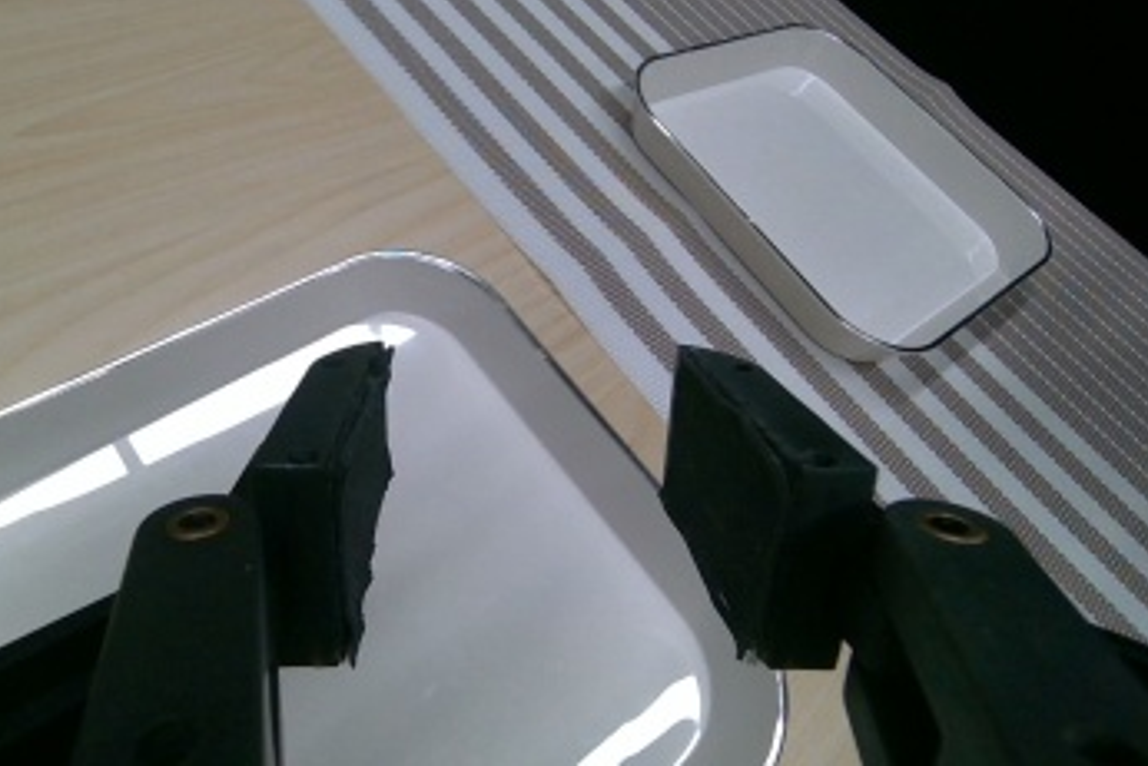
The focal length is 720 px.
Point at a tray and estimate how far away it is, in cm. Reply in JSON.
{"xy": [877, 227], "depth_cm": 30.3}
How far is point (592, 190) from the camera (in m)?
0.265
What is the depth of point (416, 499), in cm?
18.2
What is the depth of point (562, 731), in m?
0.164
